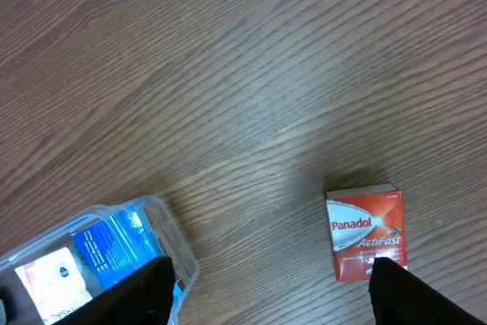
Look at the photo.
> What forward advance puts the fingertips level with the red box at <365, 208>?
about 171 mm
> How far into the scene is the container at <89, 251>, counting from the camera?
about 320 mm
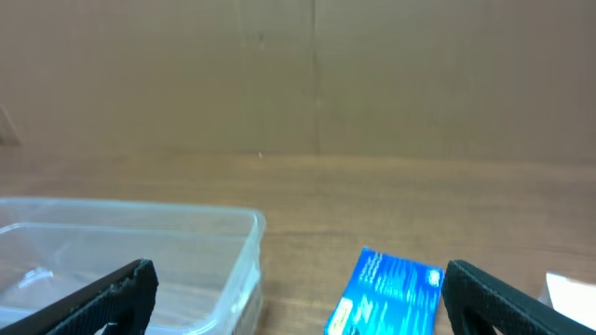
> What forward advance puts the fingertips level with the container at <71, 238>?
about 204 mm
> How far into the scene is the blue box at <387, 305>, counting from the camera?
about 263 mm
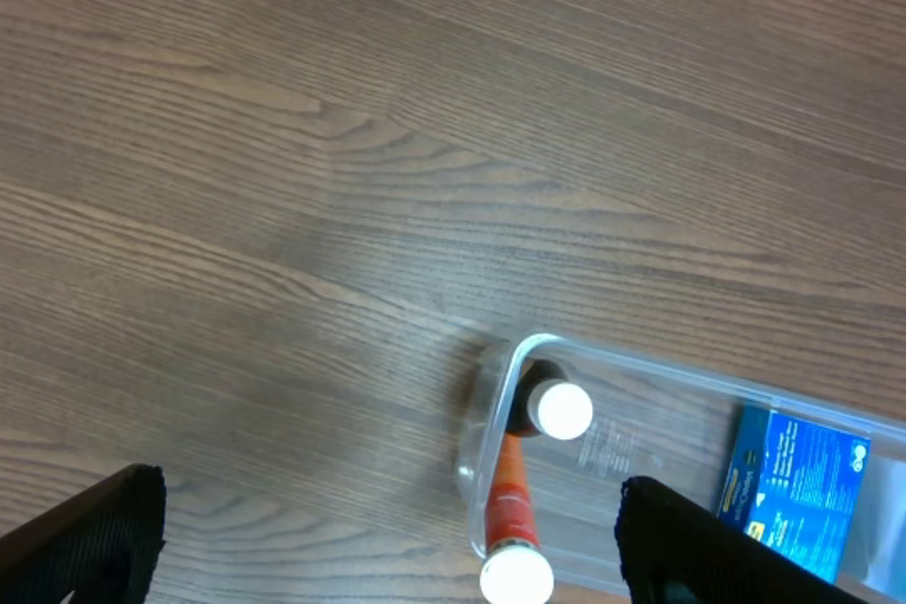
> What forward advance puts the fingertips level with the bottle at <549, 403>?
about 161 mm
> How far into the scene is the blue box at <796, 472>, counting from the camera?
about 376 mm
